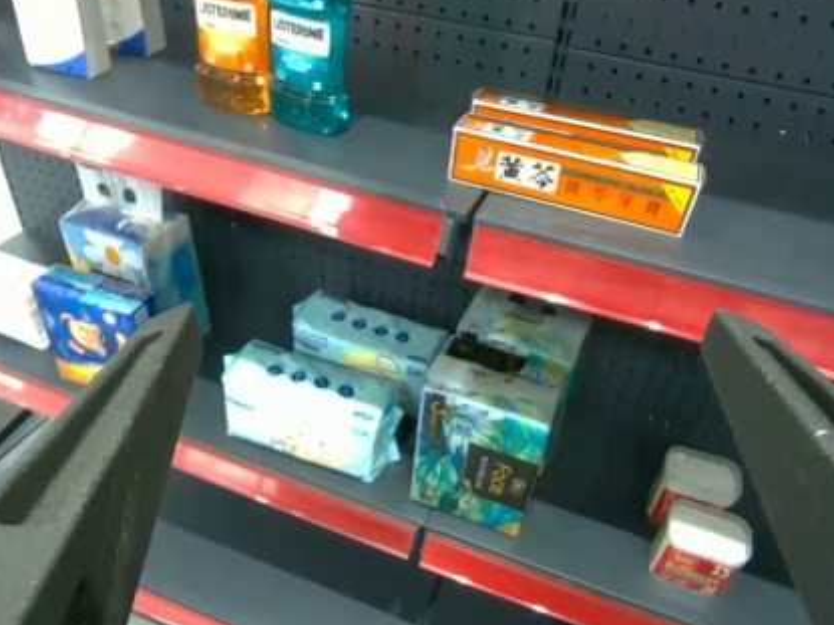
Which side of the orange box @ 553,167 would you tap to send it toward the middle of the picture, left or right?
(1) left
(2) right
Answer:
2
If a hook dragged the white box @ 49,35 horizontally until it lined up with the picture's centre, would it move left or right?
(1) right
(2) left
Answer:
1
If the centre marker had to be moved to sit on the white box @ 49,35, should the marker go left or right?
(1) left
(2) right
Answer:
1
